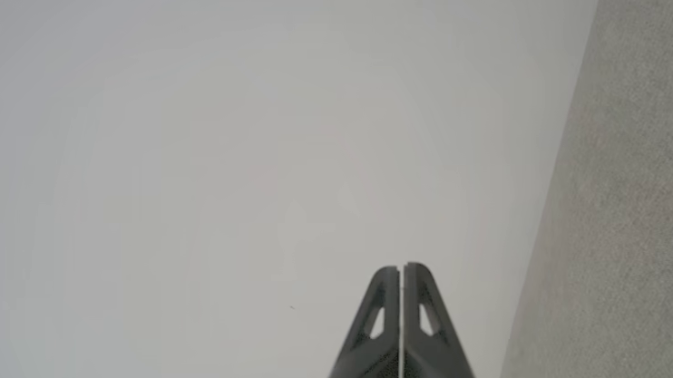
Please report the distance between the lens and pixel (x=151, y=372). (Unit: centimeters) ~70.5 centimeters.
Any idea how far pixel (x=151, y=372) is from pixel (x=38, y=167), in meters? ~0.337 meters.
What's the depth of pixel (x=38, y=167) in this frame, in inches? ~22.8 inches.
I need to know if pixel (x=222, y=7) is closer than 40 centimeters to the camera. No.
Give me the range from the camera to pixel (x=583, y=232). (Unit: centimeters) ~30.4 centimeters.
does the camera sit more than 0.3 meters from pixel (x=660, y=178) No.
